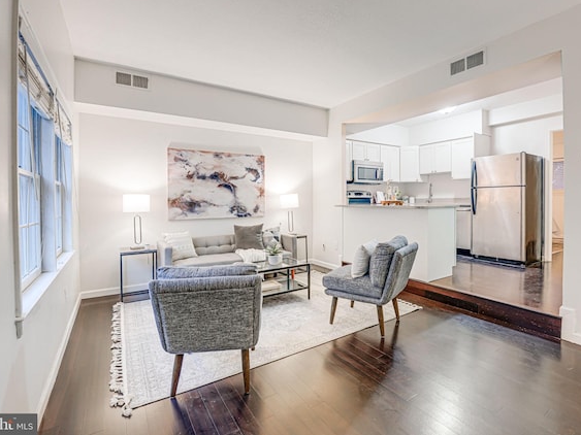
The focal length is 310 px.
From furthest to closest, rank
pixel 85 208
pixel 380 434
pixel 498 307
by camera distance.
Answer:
pixel 85 208 → pixel 498 307 → pixel 380 434

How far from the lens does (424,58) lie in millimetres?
3508

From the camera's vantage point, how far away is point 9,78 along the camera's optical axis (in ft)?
4.70

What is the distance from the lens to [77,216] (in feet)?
12.5

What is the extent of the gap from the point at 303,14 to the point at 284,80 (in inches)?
58.0

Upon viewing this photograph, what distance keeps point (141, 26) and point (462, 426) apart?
3.97m

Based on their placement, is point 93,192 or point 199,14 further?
point 93,192

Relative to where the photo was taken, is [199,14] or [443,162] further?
[443,162]

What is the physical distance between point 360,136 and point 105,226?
15.7 ft

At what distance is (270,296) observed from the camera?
3.51 m

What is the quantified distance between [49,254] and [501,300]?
164 inches

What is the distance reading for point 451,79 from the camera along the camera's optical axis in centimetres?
349

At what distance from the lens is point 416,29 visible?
292 cm

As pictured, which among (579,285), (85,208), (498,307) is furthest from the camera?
(85,208)

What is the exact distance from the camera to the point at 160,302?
1.83 meters

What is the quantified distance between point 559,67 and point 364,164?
10.6 ft

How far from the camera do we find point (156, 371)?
226cm

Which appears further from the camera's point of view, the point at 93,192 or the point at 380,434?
the point at 93,192

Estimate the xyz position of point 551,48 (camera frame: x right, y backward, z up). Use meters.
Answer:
(2.34, -2.70, 1.51)

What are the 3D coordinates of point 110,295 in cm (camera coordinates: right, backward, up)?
(-237, -410, -103)

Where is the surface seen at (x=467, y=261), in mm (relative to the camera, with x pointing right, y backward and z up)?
(3148, -5364, -776)

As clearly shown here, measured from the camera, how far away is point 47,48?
7.25 ft

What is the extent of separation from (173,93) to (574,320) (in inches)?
195
